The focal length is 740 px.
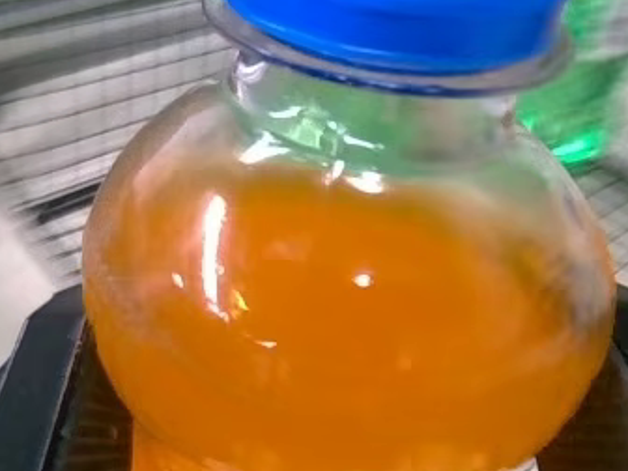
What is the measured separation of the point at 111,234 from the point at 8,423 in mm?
20

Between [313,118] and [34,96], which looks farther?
[34,96]

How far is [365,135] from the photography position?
0.210 ft

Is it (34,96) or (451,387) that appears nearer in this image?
(451,387)

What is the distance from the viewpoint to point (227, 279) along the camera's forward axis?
6.4cm

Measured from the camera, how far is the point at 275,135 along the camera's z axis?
67 millimetres

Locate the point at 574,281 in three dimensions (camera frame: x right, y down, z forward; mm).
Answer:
(24, 4, 71)

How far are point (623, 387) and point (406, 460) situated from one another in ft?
0.076

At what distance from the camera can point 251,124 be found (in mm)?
67

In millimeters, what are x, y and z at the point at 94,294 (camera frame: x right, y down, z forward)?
(-21, 6, 69)

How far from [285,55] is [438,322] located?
2.6cm

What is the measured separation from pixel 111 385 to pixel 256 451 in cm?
1.7

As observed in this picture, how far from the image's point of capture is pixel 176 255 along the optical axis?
0.065 m

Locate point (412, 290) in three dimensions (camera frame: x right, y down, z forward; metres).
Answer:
(0.008, 0.005, 0.065)

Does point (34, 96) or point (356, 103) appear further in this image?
point (34, 96)

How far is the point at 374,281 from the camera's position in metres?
0.064

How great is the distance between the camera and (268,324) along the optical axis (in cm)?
6.3

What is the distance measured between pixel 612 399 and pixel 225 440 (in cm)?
3.8

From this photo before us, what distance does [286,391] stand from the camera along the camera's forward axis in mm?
63

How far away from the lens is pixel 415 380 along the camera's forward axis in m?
0.064

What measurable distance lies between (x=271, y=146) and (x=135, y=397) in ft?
0.089
